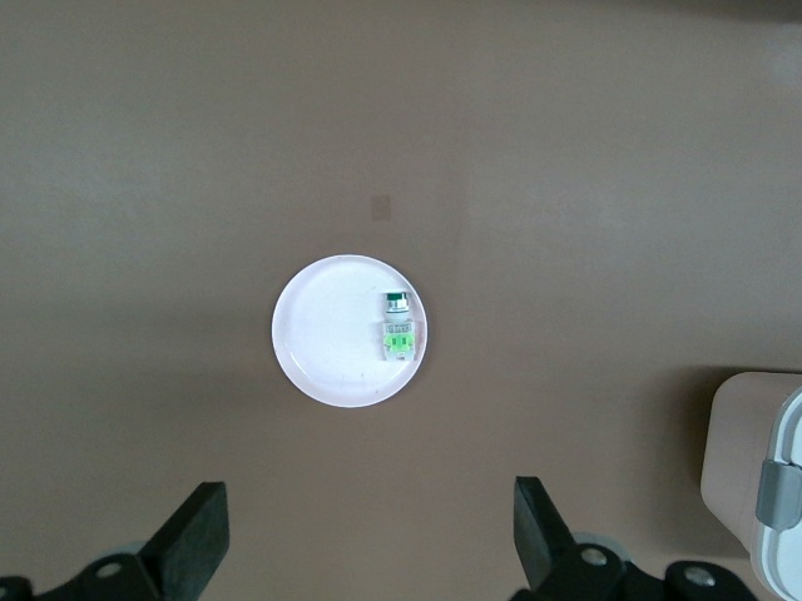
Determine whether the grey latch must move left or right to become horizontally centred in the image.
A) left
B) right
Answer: A
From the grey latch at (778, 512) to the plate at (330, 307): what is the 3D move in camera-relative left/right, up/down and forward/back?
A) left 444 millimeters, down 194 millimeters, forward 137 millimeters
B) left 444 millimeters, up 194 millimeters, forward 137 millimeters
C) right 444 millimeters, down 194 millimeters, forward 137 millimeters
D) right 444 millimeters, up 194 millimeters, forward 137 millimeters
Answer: B
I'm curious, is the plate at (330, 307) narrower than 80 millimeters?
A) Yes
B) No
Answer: B
